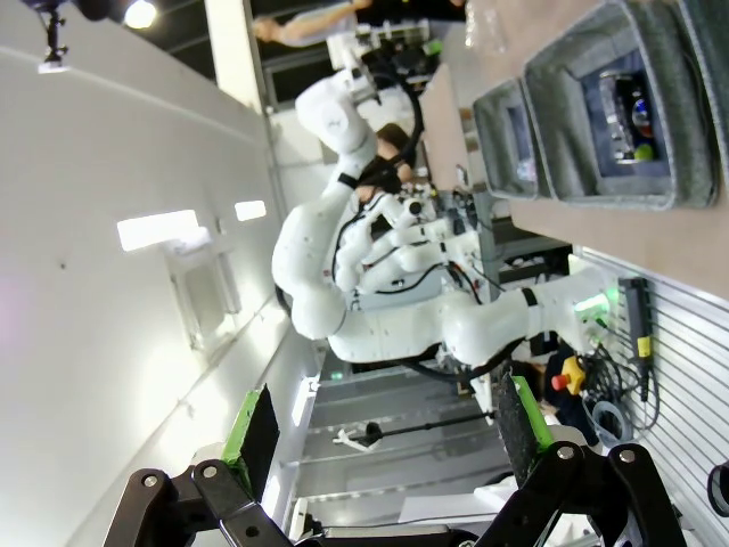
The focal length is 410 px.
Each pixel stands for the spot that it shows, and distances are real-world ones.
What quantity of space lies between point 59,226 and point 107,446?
1066 millimetres

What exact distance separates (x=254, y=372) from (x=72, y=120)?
2.548 meters

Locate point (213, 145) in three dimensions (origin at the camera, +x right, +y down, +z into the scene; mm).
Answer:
(-1395, -1265, 3595)

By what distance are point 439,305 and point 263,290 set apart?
357.3 centimetres

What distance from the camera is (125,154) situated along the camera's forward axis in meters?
2.223

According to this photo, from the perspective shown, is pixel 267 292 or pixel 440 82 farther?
pixel 267 292

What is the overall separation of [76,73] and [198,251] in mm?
1620

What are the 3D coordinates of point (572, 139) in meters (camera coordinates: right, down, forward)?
(0.319, -0.216, 0.559)

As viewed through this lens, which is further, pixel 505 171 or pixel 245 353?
pixel 245 353

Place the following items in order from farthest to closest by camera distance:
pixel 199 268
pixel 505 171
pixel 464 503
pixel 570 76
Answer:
1. pixel 199 268
2. pixel 464 503
3. pixel 505 171
4. pixel 570 76

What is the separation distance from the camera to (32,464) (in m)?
1.132

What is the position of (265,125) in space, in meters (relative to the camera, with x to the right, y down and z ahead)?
(-1.322, -2.107, 5.323)

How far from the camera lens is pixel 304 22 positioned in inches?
99.72

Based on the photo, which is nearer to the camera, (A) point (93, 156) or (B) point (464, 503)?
(B) point (464, 503)

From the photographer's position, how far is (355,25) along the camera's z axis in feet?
8.309

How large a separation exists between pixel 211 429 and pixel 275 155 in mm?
3974

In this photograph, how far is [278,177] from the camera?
5.553 m

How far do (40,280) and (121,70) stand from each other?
5.194ft

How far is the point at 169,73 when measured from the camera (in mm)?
2856

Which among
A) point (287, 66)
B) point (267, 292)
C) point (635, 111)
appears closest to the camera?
point (635, 111)

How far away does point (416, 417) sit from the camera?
13.727 ft

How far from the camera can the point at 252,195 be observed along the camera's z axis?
4.479 m

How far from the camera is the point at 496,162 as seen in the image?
904mm
